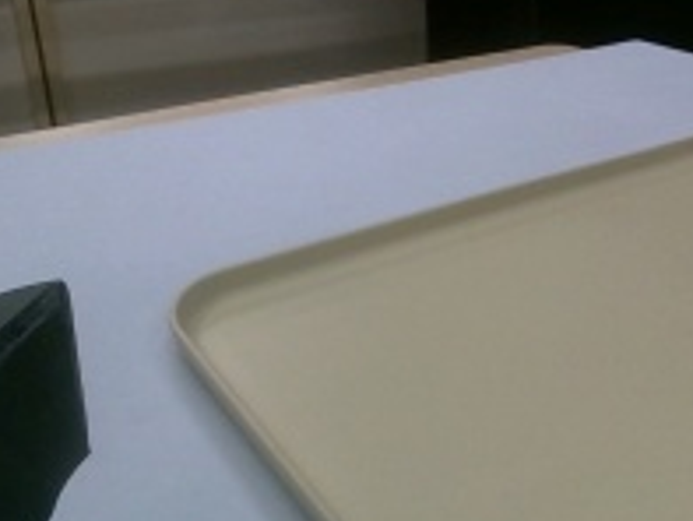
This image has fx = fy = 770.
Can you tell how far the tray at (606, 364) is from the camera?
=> About 276 millimeters
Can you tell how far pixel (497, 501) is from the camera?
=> About 220 millimeters
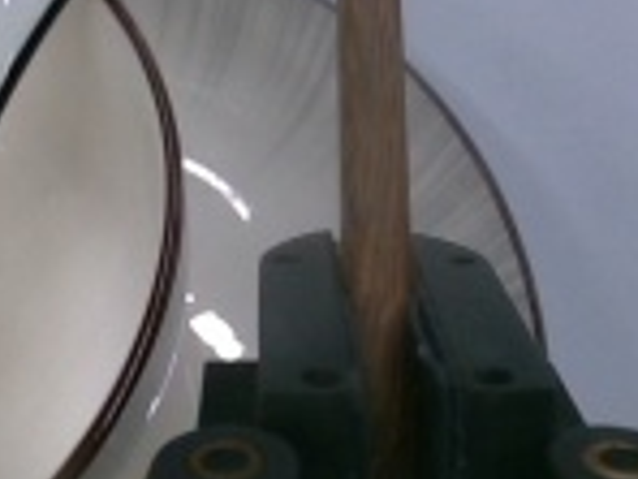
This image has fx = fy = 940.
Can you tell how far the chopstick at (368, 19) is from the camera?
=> About 104 millimeters
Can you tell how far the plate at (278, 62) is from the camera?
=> About 182 millimeters
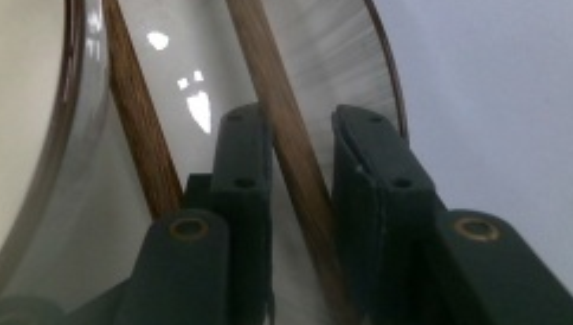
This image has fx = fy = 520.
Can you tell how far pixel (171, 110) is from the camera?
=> About 103 millimeters
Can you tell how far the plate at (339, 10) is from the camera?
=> About 110 millimeters
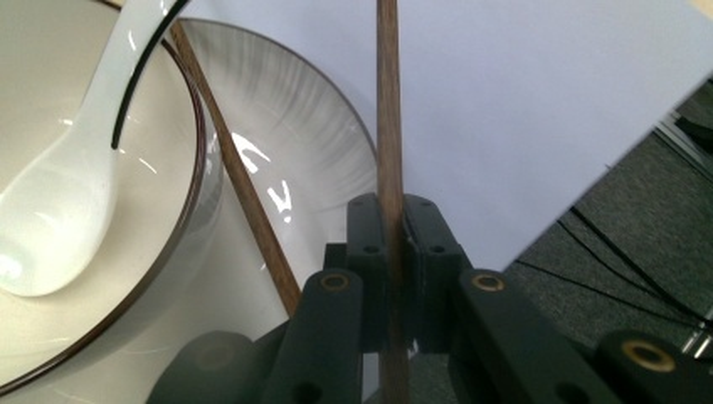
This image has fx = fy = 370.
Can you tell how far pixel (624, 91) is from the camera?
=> About 195 millimeters
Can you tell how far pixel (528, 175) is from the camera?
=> About 178 millimeters
